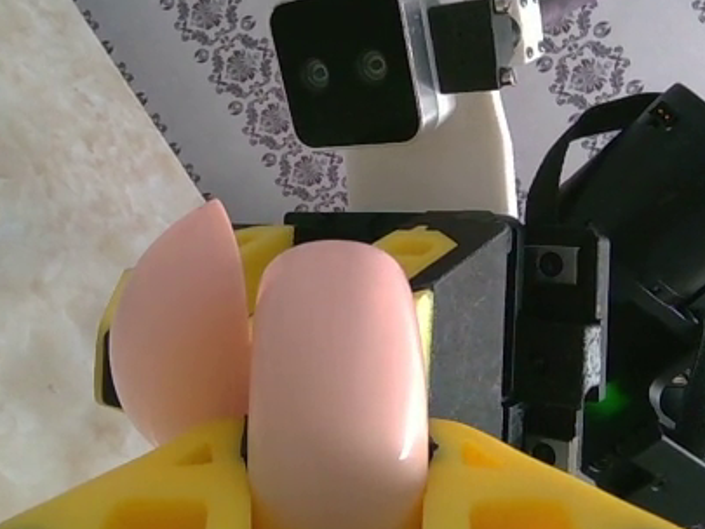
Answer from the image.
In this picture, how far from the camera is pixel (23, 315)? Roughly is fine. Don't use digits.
Thirty-five centimetres.
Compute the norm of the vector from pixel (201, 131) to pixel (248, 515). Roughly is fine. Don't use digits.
Sixty-three centimetres.
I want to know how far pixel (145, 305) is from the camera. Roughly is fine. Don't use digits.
Ten centimetres.
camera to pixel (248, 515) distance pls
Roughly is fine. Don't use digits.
Seven centimetres.
